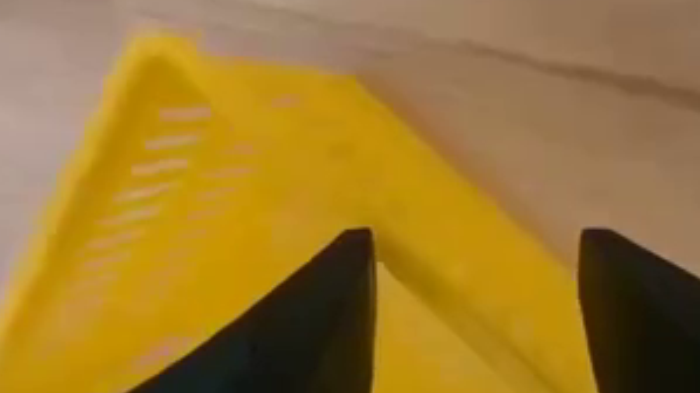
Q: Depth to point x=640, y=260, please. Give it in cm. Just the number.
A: 9.2
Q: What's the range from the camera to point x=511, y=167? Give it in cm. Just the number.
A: 15.9
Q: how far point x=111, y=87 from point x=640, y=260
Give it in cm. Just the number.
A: 14.9
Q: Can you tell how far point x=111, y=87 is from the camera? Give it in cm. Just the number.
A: 19.9
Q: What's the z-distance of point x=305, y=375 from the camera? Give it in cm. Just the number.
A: 6.6
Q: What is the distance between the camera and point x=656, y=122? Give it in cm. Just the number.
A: 14.1
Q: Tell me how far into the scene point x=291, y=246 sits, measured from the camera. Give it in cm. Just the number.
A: 19.8
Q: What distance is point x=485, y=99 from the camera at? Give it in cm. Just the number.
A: 15.7
